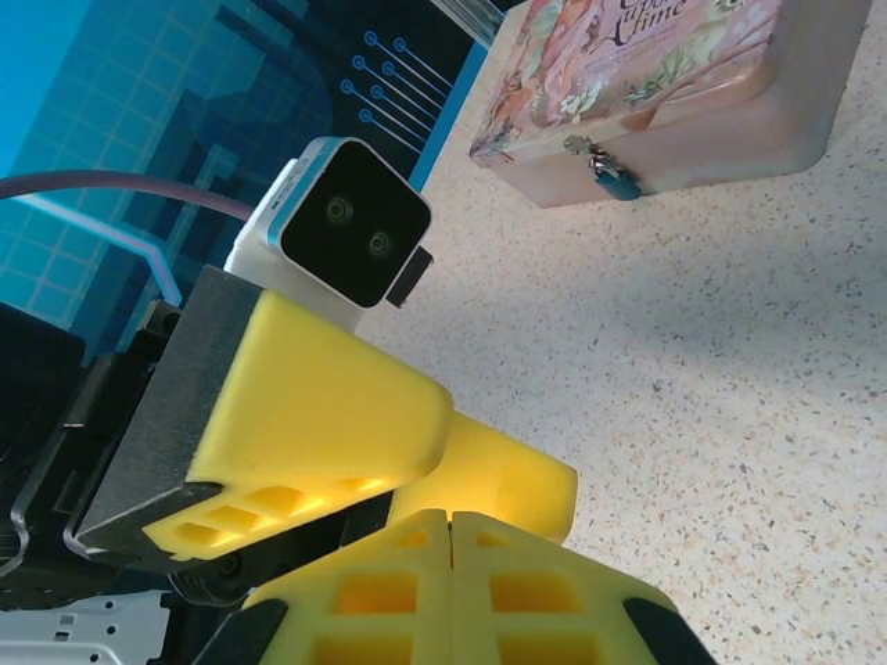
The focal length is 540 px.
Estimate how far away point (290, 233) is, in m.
0.156
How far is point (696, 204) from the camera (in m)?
0.365
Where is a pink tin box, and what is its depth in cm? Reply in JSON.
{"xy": [627, 100], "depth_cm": 32.7}
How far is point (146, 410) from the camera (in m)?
0.103
